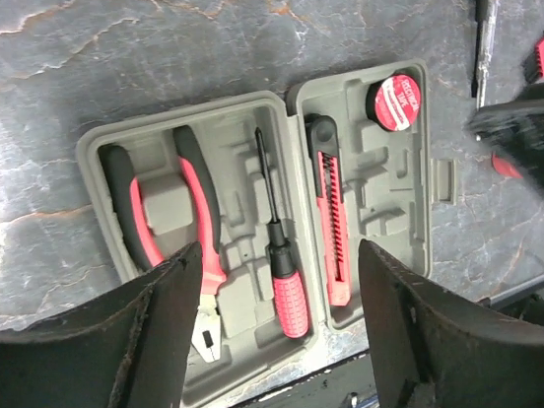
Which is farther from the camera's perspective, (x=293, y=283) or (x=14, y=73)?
(x=293, y=283)

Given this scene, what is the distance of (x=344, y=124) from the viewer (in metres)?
0.289

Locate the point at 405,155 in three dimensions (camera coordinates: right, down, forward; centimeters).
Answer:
(11.2, -4.1, 32.0)

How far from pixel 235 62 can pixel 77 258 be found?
15.3cm

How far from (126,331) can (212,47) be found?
198 mm

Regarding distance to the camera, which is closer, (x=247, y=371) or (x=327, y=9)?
(x=327, y=9)

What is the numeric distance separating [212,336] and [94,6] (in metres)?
0.208

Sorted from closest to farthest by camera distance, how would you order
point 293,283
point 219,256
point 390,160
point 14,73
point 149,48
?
point 14,73 < point 149,48 < point 219,256 < point 293,283 < point 390,160

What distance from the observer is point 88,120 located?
8.44 inches

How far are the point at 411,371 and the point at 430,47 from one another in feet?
0.998

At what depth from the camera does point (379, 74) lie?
274mm

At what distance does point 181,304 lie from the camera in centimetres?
12.0

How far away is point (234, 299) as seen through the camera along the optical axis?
0.868ft

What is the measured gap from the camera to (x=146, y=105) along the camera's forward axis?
226mm

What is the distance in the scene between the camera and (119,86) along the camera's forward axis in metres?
0.217

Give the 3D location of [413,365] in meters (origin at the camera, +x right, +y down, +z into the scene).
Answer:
(0.033, 0.037, 0.088)

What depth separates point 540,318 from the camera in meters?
0.466

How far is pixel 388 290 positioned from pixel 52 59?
19.8 centimetres

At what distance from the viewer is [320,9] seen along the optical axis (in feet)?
0.864

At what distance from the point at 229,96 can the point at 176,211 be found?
7.7 centimetres

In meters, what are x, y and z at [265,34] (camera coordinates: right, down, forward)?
(-0.004, -0.110, 0.250)

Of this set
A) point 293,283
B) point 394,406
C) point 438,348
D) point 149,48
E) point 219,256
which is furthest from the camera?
point 293,283

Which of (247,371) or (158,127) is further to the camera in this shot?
(247,371)
